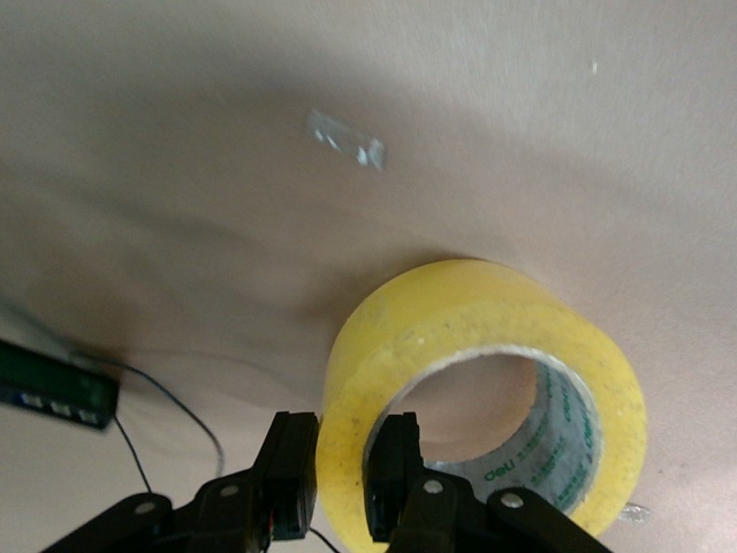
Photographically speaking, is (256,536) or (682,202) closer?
(256,536)

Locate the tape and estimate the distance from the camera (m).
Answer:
[462, 322], 0.123 m

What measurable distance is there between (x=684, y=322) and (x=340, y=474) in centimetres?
16.6

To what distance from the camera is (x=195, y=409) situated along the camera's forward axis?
20.5 cm

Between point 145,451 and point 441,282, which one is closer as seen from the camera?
point 441,282

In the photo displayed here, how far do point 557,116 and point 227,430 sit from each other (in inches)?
7.65

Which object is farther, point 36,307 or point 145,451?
point 145,451

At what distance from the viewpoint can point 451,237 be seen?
17.5 cm

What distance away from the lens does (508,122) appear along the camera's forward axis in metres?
0.157

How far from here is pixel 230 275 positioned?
0.581ft

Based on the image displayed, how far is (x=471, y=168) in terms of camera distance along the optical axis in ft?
0.536

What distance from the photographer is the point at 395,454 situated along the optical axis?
0.413 feet

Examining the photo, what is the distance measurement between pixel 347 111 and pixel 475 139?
1.83 inches

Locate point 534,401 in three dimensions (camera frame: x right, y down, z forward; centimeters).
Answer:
(7.0, 5.2, 19.3)

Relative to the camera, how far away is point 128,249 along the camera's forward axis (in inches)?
6.71

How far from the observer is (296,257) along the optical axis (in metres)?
0.175

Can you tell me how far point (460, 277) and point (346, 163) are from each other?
0.188ft

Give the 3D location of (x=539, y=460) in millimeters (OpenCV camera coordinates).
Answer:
(64, 68, 170)
